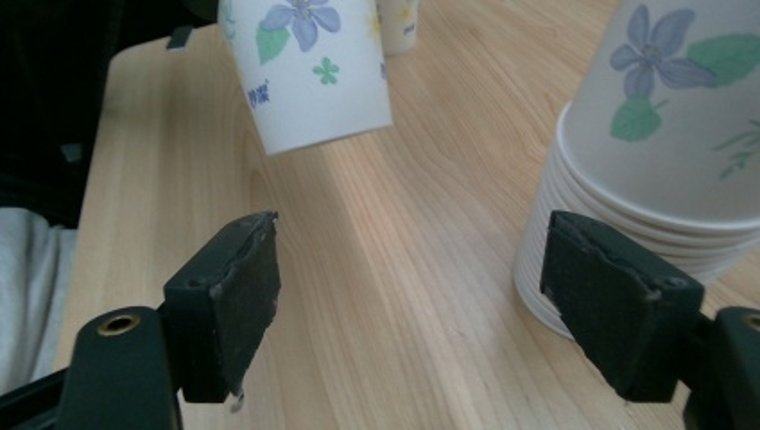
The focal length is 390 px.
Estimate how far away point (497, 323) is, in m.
0.193
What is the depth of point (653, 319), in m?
0.065
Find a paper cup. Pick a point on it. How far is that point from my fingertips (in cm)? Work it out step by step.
Where the fingertips would meet: at (410, 237), depth ≈ 11.2 cm
Paper cup: at (305, 42), depth ≈ 13.0 cm
Ahead = object depth - fingertip depth = 13.0 - 11.2 = 1.8 cm
Right of the fingertips ≈ -3.4 cm
Down from the fingertips ≈ -6.4 cm
Total distance = √(ahead² + right² + down²) = √(1.8² + (-3.4)² + (-6.4)²) = 7.5 cm
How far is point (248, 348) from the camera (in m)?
0.077
